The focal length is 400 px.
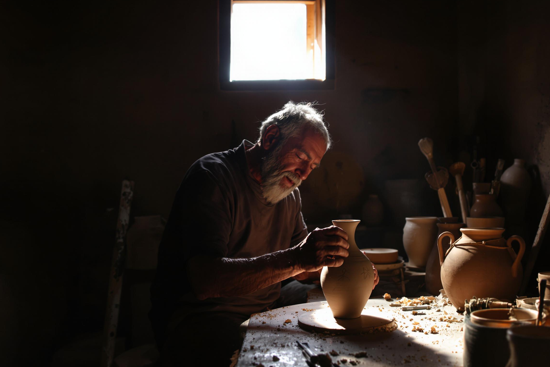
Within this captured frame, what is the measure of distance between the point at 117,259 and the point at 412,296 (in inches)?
92.4

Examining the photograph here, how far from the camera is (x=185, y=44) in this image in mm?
4105

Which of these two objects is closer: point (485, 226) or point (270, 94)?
point (485, 226)

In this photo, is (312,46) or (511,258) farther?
(312,46)

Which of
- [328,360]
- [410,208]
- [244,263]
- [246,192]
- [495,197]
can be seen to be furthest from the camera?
[410,208]

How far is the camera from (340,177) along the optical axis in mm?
4115

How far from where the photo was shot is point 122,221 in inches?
134

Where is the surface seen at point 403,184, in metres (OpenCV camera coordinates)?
(1.24, 0.01, 3.87)

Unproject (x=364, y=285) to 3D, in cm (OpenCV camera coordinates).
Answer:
(42, 48, 187)

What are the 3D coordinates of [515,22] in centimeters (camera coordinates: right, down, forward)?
(206, -138, 344)

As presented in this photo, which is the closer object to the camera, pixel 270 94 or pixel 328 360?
pixel 328 360

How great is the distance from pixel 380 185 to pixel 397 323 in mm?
2479

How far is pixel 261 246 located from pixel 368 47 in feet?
8.78

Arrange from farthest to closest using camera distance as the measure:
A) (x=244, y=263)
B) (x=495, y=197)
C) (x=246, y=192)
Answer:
(x=495, y=197) > (x=246, y=192) > (x=244, y=263)

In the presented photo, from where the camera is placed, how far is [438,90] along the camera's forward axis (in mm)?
4201

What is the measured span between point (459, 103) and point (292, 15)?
200 cm

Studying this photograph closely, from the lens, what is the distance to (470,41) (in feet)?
13.5

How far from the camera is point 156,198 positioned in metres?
4.05

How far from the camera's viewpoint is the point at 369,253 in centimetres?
310

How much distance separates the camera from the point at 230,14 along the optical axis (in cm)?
408

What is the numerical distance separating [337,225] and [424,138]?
2.20m

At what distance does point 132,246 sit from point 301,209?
1.65 metres

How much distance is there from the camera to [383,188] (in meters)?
4.15
